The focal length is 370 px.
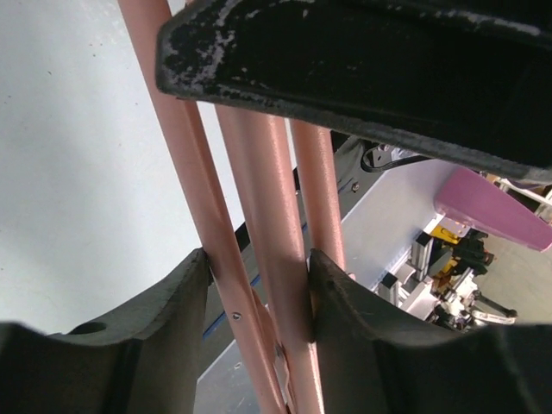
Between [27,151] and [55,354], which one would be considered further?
[27,151]

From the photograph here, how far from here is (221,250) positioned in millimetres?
125

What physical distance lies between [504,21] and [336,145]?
304mm

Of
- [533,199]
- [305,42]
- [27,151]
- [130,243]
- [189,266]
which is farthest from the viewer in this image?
[533,199]

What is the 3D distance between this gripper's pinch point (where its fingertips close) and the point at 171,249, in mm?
149

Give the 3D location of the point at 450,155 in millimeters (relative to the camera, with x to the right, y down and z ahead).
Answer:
(34, -10, 74)

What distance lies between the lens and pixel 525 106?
0.222 feet

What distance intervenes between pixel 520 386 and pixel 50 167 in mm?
203

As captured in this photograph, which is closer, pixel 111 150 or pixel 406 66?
pixel 406 66

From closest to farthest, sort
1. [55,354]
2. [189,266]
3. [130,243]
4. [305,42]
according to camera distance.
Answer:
[55,354]
[305,42]
[189,266]
[130,243]

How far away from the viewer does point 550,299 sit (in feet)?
12.488

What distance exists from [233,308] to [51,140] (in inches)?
4.79

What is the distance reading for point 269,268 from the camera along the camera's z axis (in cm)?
11.7

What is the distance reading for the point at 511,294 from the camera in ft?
13.131

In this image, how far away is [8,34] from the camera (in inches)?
5.56

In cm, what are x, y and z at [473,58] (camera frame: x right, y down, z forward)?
(3.5, -2.6, 6.6)

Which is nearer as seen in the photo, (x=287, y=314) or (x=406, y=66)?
(x=406, y=66)

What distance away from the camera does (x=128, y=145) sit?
0.205m

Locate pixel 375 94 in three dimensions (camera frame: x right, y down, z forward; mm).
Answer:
(18, -21, 69)

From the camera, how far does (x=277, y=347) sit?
0.144 meters

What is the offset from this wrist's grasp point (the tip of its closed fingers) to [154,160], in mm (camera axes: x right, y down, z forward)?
(-68, -47, 75)

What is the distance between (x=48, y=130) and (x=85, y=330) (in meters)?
0.137

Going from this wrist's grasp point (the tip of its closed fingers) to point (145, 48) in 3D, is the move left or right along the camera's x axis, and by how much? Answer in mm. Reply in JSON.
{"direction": "left", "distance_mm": 30}

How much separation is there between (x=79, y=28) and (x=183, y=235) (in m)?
0.159

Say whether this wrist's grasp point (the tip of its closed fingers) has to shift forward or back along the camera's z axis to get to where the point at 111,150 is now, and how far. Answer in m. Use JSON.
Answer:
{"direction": "forward", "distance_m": 0.051}

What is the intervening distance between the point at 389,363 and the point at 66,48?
0.581 ft

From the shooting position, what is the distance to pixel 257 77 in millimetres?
69
